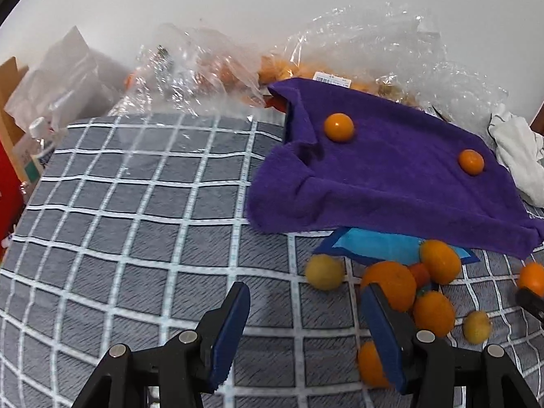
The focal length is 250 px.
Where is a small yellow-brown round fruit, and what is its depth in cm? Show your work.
Location: (325, 272)
Edge pixels: (305, 268), (343, 276)
Span in the image = √((343 - 305)² + (276 - 268)²) = 39 px
Physical span ≈ 2.6 cm
Distance from the camera = focal length × physical span / span in the image = 250 × 2.6 / 39 = 16.7 cm
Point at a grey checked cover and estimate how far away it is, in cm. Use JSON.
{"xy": [134, 237], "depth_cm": 15.8}
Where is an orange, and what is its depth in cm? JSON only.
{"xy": [395, 280], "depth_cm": 15.5}
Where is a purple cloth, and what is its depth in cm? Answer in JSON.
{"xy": [397, 178], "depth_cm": 25.8}
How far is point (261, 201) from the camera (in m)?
0.164
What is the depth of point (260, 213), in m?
0.168
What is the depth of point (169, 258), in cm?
15.7
